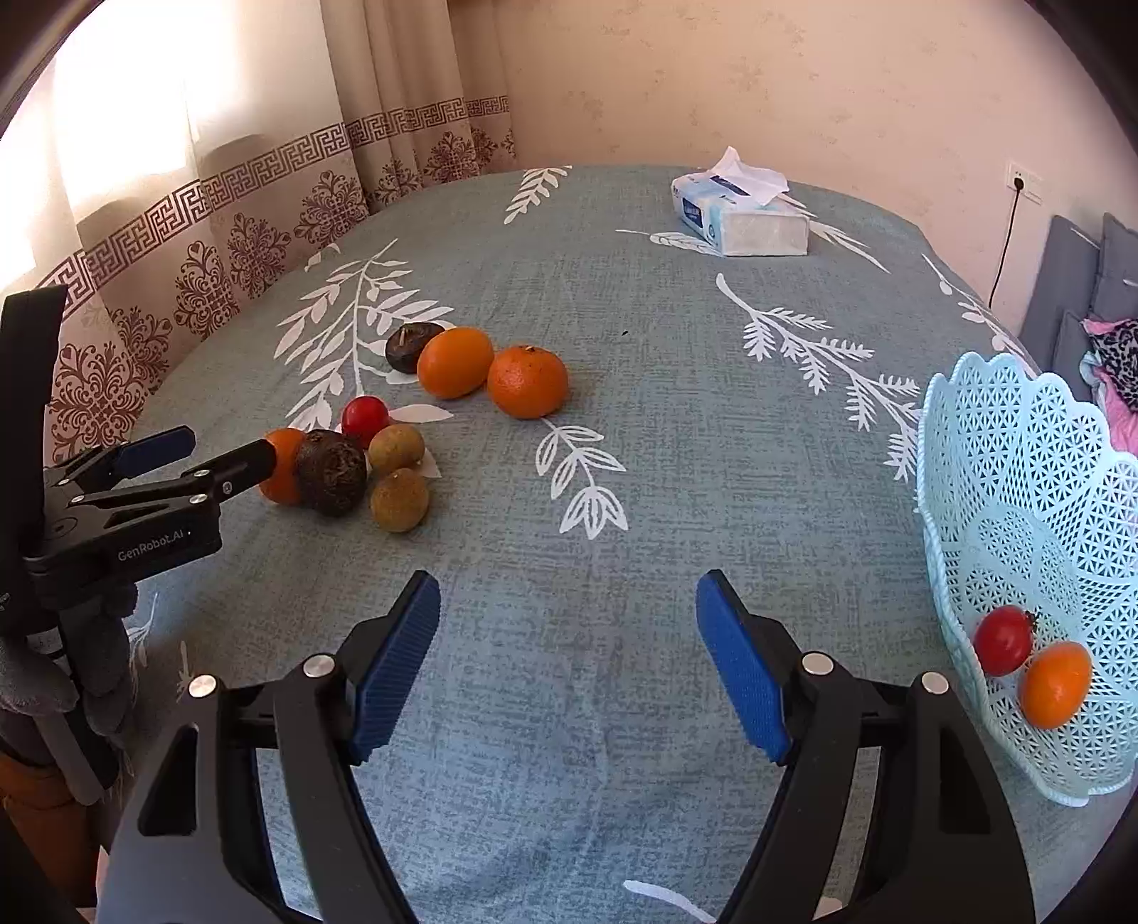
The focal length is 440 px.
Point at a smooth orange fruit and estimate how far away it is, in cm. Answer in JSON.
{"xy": [456, 360], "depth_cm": 22.3}
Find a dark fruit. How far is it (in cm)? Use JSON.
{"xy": [329, 463], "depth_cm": 17.7}
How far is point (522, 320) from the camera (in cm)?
28.6
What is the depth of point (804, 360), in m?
0.229
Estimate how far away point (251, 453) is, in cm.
15.7
